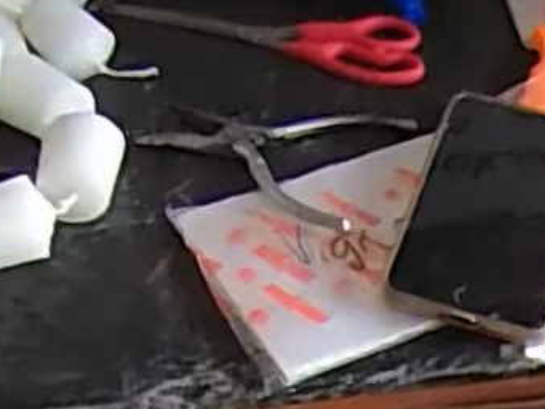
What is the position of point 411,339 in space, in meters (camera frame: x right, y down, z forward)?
(0.061, 0.059, 0.461)

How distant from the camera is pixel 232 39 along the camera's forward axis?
64.5 cm

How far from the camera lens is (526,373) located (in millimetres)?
467

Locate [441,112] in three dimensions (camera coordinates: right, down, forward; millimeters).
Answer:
(92, -50, 572)

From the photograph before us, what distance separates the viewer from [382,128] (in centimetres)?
57.7

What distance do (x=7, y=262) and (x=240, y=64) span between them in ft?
0.659

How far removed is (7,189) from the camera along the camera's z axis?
492 millimetres

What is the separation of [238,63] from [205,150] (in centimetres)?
8.6

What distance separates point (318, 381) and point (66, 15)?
0.907ft

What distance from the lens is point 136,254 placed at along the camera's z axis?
50.4cm

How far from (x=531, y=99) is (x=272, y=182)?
0.519 feet

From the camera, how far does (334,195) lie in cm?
53.2

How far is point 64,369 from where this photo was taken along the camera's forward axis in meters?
0.447

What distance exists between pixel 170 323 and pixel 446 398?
4.97 inches

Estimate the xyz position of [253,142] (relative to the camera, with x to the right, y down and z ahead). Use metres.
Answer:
(-0.009, -0.032, 0.561)

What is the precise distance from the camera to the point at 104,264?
0.501 metres

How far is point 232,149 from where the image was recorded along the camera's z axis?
0.560 m
